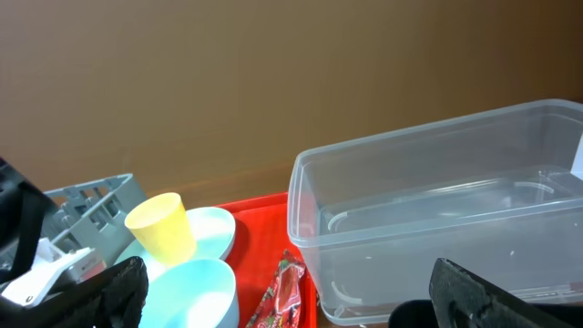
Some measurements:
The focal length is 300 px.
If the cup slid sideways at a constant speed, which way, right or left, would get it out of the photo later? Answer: Right
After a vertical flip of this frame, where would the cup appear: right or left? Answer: Left
